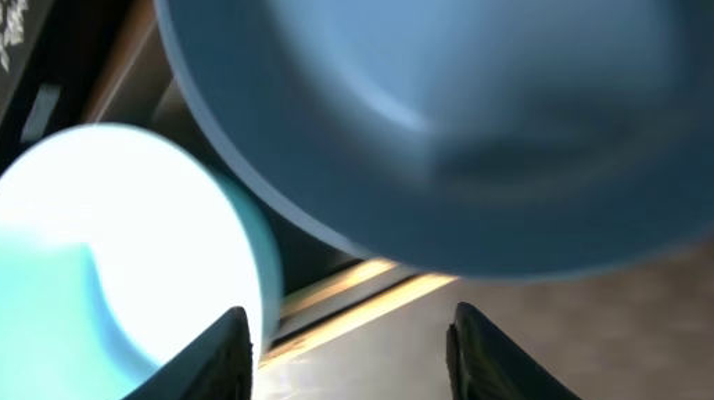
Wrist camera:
How far from the camera would you say the spot at pixel x=280, y=262 is? Reply in plain English.
I'd say 7.5 inches.
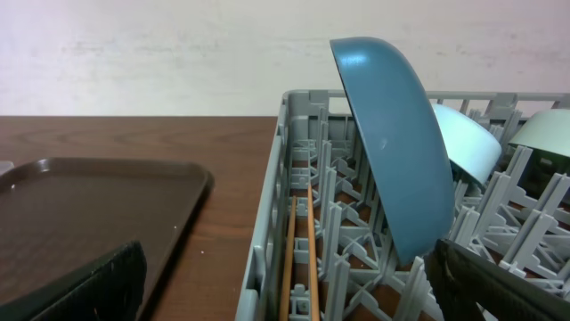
How far from the camera would you say the spot at pixel x=373, y=126 is? Reply in plain English.
I'd say 6.7 inches.
